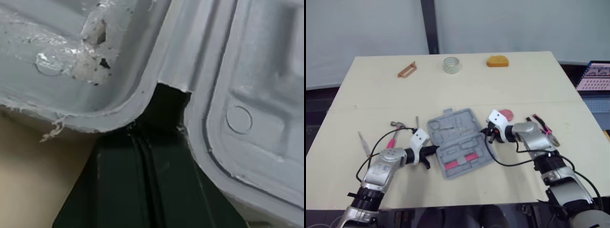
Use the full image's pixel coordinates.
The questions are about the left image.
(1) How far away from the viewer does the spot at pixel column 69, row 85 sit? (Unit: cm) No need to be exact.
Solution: Looks like 10 cm.
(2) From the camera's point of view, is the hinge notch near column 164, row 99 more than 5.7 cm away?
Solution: Yep.
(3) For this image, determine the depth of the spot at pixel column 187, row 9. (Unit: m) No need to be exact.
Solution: Around 0.10 m.
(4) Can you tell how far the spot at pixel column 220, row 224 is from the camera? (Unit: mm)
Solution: Roughly 65 mm from the viewpoint.
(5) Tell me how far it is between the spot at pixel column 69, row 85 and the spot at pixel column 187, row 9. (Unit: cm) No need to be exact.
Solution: The distance is about 3 cm.
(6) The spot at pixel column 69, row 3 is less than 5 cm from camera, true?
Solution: Nope.
